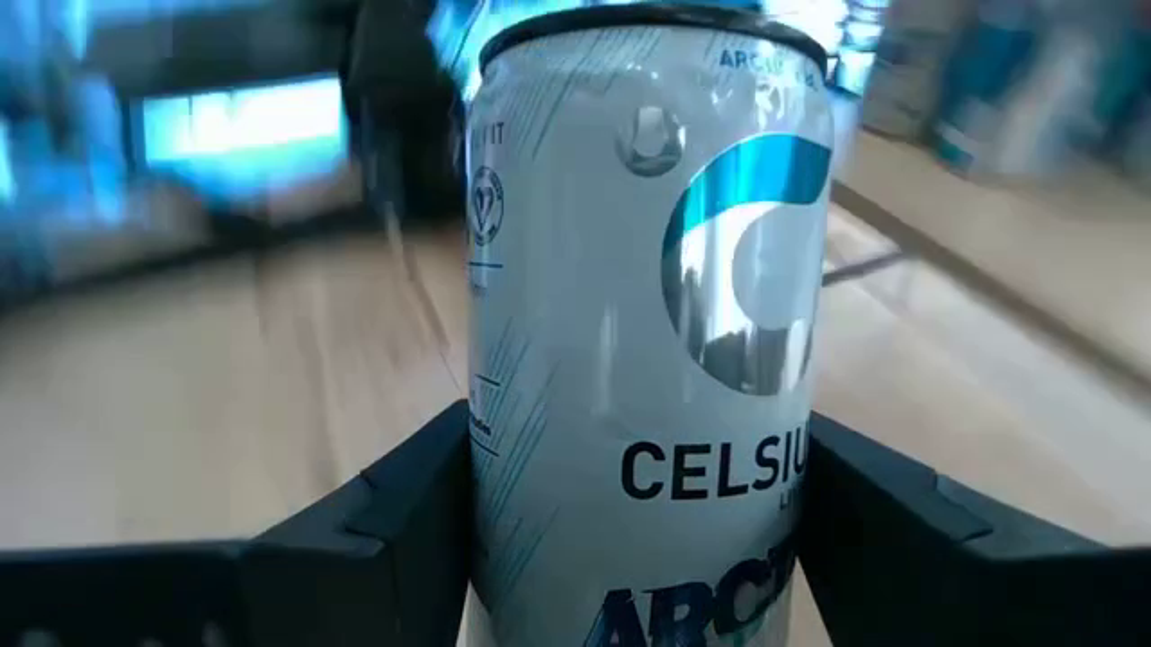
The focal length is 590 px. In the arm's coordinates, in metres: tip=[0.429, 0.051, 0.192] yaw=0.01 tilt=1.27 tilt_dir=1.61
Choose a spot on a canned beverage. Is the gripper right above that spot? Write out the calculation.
Canned beverage: pixel (650, 126)
Going straight down, the gripper lands at: (643, 422)
Gap right in the picture ≈ 0.003 m
Gap up in the picture ≈ -0.009 m (as if seen from straight overhead; perspective puts the point's pixel above the landing spot)
Picture right, in the arm's axes = (cos(yaw), sin(yaw)) = (cos(0.01), sin(0.01)) = (1.000, 0.010)
Picture up, in the arm's axes = (-sin(yaw), cos(yaw)) = (-0.010, 1.000)
Move = gap right · picture right + gap up · picture up = 0.003 · (1.000, 0.010) + (-0.009) · (-0.010, 1.000) = (0.003, -0.009) m
New position = tip + move = (0.429, 0.051) + (0.003, -0.009) = (0.432, 0.042) m
Length of the move = √(0.003² + (-0.009)²) = 0.009 m
Lined up (within 0.02 m)? 0.009 < 0.02, so yes
